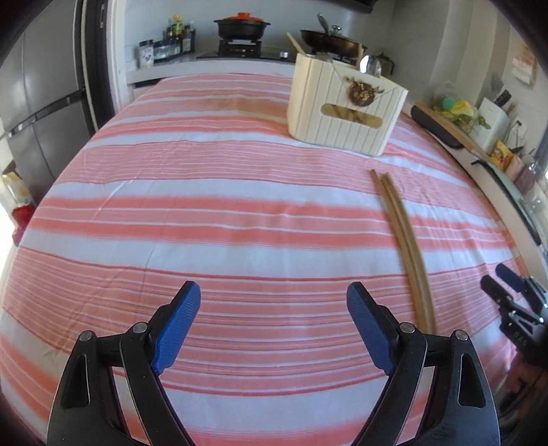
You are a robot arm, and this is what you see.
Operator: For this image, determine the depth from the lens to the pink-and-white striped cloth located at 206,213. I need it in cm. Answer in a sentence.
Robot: I'd estimate 18.0 centimetres.
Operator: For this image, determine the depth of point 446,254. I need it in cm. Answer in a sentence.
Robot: I'd estimate 18.9 centimetres.
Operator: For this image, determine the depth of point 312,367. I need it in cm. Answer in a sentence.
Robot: I'd estimate 11.1 centimetres.
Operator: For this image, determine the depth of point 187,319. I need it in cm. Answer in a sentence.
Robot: I'd estimate 9.0 centimetres.
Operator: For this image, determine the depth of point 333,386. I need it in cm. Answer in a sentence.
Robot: I'd estimate 10.3 centimetres.
